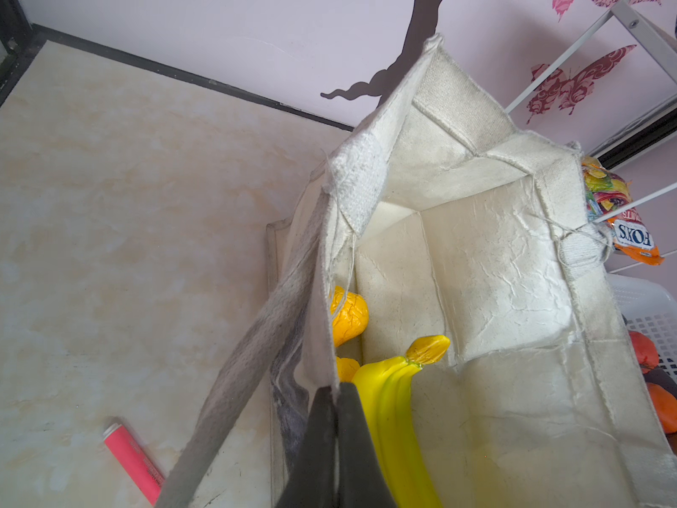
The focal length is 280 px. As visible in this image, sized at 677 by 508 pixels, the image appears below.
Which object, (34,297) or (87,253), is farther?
(87,253)

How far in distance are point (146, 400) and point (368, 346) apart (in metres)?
0.246

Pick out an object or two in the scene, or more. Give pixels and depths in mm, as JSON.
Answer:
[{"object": "orange-yellow fruit", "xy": [348, 314], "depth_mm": 333}]

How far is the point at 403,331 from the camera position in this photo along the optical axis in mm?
353

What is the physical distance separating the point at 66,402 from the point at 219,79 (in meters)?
0.485

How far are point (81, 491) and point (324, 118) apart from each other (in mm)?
586

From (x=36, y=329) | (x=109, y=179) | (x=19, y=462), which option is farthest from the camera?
(x=109, y=179)

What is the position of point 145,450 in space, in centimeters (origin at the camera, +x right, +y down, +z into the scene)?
(-18.1, 17.1, 26.6)

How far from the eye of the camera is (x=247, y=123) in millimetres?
470

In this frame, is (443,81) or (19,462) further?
(19,462)

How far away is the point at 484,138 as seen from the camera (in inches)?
7.34

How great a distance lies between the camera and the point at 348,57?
0.489 m

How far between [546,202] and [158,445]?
400mm

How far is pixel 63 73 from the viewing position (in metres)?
0.377

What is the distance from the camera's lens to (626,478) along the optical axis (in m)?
0.216

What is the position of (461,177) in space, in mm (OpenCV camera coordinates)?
(103, -61, 240)

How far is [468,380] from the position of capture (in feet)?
1.058

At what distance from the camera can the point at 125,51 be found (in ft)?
1.449
